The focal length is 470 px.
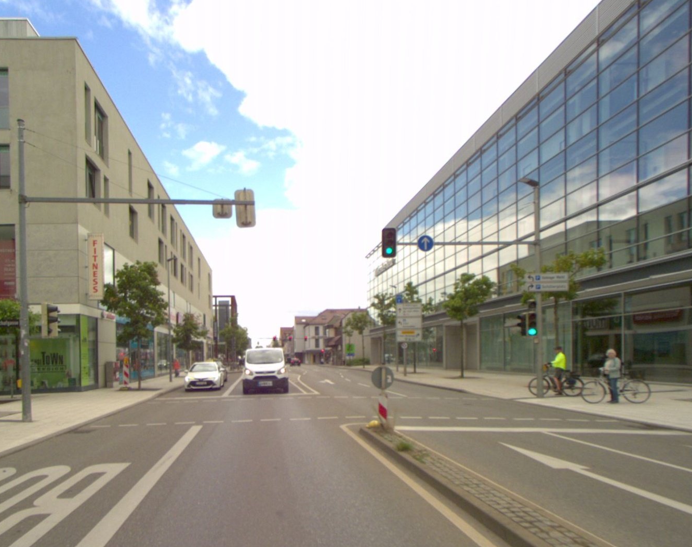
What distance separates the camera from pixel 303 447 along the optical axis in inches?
320

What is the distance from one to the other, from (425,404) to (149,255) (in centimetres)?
2576

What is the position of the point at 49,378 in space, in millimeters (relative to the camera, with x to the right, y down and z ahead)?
(-14199, 4788, 20022)

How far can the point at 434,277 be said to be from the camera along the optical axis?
4698cm

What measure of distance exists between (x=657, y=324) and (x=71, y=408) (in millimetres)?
59239

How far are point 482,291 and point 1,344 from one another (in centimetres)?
2665

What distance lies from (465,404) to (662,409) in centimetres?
515

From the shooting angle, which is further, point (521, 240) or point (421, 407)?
point (521, 240)

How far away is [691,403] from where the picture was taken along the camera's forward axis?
15914mm

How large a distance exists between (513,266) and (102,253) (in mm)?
18736

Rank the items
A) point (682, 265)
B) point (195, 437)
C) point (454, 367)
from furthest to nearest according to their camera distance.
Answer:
point (454, 367) > point (682, 265) > point (195, 437)

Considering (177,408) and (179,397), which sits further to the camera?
(179,397)

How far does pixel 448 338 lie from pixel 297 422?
34.9 m

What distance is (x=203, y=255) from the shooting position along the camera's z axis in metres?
66.3

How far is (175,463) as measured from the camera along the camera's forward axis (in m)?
6.86

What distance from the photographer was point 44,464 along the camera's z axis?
685 cm

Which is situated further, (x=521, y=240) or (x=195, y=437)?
(x=521, y=240)

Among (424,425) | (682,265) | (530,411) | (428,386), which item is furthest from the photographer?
(428,386)

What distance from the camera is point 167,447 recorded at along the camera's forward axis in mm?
8192

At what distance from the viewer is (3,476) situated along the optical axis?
6.00 meters

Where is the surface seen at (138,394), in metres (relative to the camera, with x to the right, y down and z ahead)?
(-9.46, 5.32, 19.65)

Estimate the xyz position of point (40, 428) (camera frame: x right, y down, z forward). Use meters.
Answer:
(-7.54, 3.69, 10.06)

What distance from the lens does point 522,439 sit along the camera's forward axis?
381 inches
